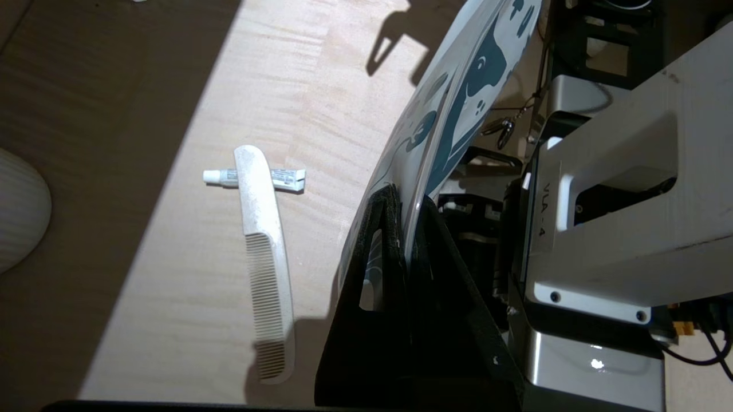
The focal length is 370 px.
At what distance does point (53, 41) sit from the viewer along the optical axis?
0.282 metres

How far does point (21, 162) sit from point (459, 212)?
0.807 metres

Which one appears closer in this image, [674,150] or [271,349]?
[271,349]

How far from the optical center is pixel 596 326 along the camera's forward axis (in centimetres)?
38.3

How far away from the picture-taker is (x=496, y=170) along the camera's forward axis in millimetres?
860

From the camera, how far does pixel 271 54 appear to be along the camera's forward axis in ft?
1.001

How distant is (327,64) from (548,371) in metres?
0.351

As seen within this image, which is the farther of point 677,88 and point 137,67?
point 137,67

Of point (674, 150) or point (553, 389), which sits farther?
point (553, 389)

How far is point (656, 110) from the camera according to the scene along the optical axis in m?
0.268

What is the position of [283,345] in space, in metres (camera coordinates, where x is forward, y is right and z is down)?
(0.252, -0.057, 0.090)

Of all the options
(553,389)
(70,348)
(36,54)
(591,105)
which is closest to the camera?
(70,348)

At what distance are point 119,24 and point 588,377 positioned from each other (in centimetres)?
52.1

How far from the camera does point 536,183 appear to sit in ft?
1.442

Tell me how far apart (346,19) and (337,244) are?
19.7 cm

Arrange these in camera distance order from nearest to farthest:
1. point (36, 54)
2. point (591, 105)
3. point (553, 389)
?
point (36, 54), point (553, 389), point (591, 105)

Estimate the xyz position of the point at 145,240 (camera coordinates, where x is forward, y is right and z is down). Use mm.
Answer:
(258, -155, 19)

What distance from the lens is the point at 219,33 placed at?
303mm

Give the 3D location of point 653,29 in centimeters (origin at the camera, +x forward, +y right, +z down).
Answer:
(48.7, 37.4, -24.2)

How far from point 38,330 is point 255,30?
265 mm

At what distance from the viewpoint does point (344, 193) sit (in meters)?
0.286

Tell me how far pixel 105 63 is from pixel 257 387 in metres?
0.267

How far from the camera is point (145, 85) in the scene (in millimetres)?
284
